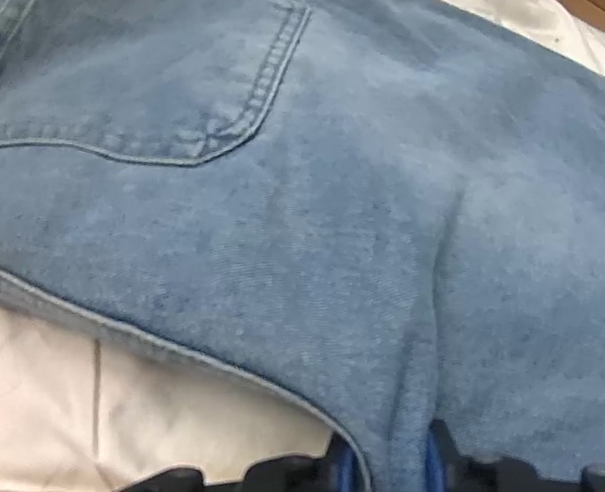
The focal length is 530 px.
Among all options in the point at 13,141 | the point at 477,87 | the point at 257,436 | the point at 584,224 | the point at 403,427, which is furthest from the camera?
the point at 477,87

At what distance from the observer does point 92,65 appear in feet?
0.747

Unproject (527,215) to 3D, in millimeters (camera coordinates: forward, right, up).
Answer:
(226, 103, 16)

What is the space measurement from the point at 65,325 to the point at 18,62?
5.71 inches

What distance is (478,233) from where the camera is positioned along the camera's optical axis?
0.210 meters

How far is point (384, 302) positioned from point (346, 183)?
0.172 feet

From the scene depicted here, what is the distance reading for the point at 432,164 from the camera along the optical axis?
22.1 centimetres

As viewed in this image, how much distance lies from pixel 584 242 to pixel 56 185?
0.760ft

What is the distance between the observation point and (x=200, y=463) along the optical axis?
0.155 meters

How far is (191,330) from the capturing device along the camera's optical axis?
14.5 centimetres

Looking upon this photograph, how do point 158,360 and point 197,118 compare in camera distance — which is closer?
point 158,360

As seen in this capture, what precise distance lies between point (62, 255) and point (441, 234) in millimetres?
137

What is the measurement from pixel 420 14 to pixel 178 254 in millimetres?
217

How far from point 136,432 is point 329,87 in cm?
16.0

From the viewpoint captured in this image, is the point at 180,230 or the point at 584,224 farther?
the point at 584,224

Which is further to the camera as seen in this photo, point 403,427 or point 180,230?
point 180,230

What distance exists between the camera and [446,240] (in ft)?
0.650

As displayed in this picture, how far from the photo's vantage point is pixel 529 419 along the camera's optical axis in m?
0.169

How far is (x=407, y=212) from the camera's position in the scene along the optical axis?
0.618 feet

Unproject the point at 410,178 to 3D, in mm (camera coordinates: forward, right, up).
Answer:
(203, 42, 27)

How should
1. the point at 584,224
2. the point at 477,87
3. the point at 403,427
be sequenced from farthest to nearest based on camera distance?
the point at 477,87
the point at 584,224
the point at 403,427

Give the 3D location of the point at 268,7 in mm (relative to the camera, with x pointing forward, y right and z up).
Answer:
(255, -22, 125)

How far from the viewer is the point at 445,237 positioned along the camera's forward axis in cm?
19.8
